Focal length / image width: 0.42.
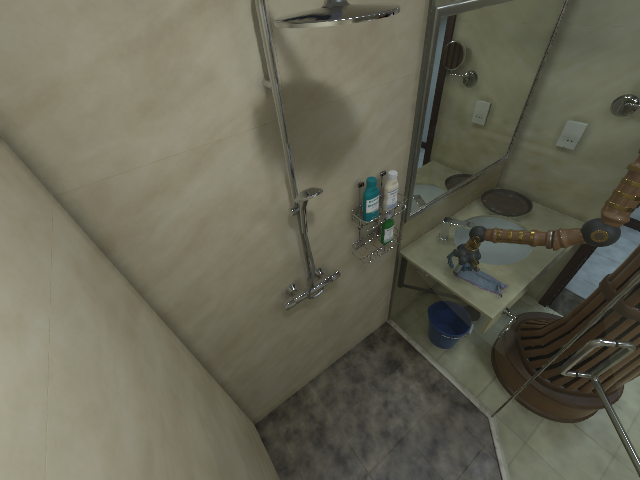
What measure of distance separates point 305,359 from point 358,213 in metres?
1.016

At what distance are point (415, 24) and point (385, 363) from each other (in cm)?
193.3

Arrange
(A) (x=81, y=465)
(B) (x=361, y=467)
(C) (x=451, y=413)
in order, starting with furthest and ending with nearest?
(C) (x=451, y=413) > (B) (x=361, y=467) > (A) (x=81, y=465)

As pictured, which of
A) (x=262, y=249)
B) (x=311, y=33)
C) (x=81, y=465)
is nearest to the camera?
(x=81, y=465)

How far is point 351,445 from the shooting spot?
1.694 m

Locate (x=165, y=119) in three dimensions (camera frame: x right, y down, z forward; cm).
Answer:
(-36.4, -28.4, 66.7)

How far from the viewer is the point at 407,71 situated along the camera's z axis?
1.029 meters

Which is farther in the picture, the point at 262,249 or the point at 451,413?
the point at 451,413

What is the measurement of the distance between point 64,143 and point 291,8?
23.71 inches

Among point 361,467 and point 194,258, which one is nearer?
point 194,258

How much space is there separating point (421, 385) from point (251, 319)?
4.364 ft

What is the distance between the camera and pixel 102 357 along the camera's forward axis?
45.2 cm

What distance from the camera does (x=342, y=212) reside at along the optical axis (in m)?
1.229

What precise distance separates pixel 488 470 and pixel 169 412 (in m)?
1.807

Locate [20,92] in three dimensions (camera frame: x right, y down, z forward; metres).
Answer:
(-0.544, -0.268, 0.514)

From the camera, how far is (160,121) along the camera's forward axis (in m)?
0.663

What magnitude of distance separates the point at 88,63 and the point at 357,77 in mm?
704

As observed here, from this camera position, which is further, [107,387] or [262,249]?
[262,249]

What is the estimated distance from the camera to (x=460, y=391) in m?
1.831

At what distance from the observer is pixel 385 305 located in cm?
207.1

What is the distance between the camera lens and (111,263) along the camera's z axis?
2.498 feet

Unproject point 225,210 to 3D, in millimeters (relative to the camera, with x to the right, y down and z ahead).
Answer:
(-296, -92, 887)

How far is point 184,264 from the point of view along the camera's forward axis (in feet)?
2.956
